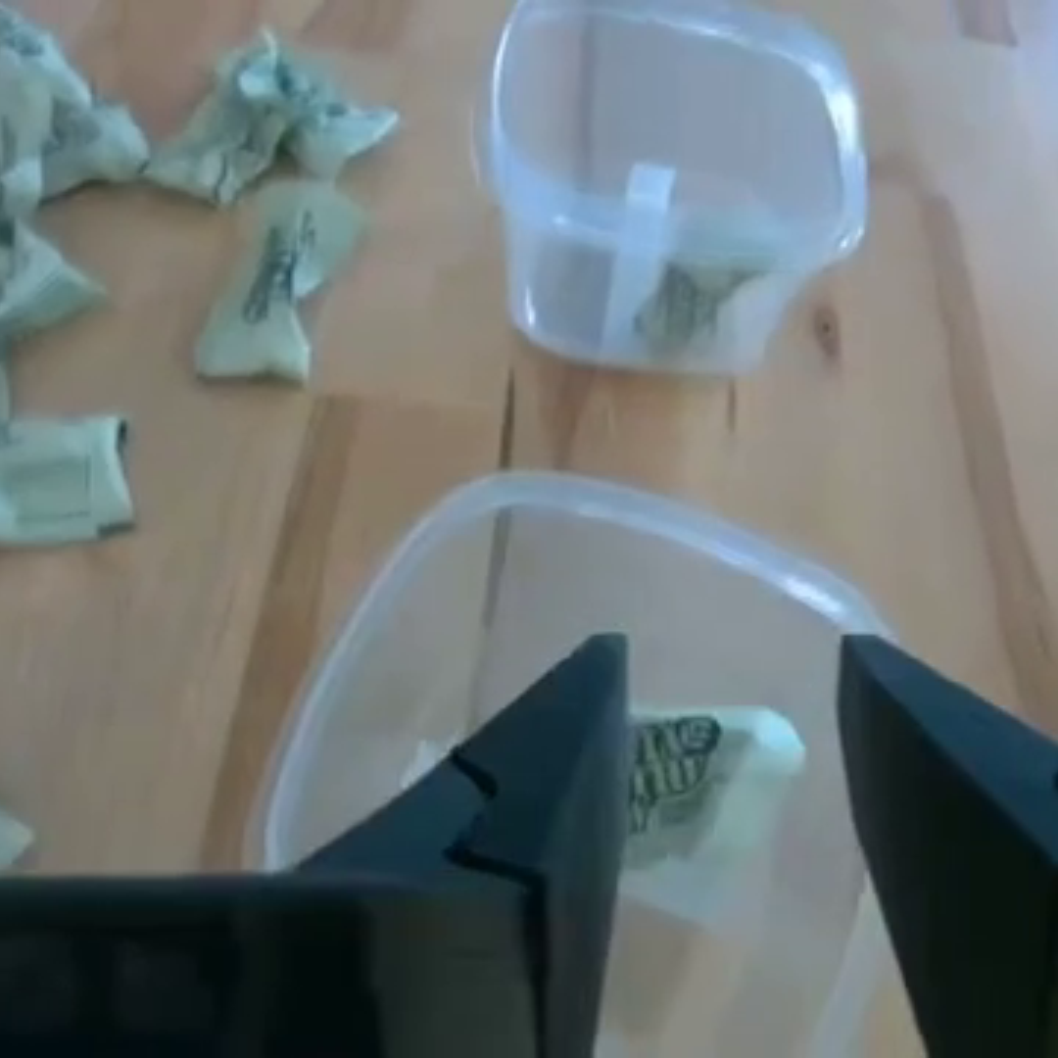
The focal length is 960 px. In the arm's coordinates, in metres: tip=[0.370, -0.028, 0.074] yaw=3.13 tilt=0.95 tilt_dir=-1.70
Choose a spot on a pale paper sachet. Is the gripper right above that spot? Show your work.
Pale paper sachet: at (307, 221)
Where the gripper would land: (655, 862)
Offset right in the image ≈ -0.090 m
Offset up in the image ≈ 0.145 m
Image right, in the arm's axes = (cos(yaw), sin(yaw)) = (cos(3.13), sin(3.13)) = (-1.000, 0.012)
Image up, in the arm's axes = (-sin(yaw), cos(yaw)) = (-0.012, -1.000)
Move = offset right × image right + offset up × image up = -0.090 × (-1.000, 0.012) + 0.145 × (-0.012, -1.000) = (0.088, -0.146) m
Target = tip + move = (0.370, -0.028) + (0.088, -0.146) = (0.458, -0.174) m
Distance to move = √(0.088² + (-0.146)²) = 0.170 m
Lined up (within 0.02 m)? 0.170 ≥ 0.02, so no
